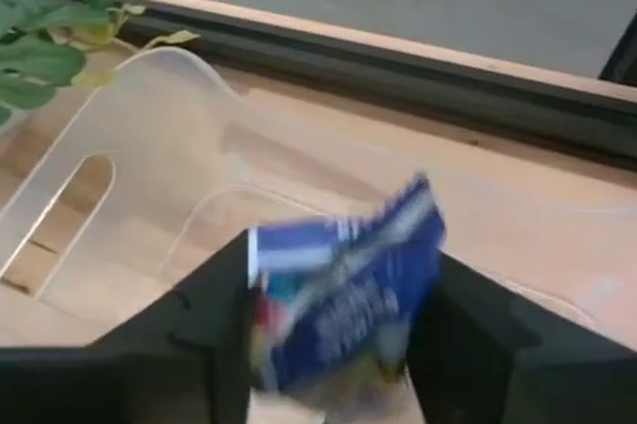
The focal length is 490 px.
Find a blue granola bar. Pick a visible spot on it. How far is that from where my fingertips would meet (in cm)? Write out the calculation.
Where the fingertips would meet: at (324, 246), depth ≈ 10.9 cm
Blue granola bar: at (344, 289), depth ≈ 7.6 cm
Forward = object depth − fingertip depth = 7.6 − 10.9 = -3.3 cm
Right of the fingertips ≈ 0.0 cm
Down from the fingertips ≈ 0.1 cm
Distance = √(forward² + right² + down²) = √((-3.3)² + 0.0² + 0.1²) = 3.3 cm
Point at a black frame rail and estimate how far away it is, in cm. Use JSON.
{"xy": [427, 69], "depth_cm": 23.2}
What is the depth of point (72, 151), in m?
0.264
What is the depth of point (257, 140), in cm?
24.3
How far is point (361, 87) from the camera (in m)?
0.241
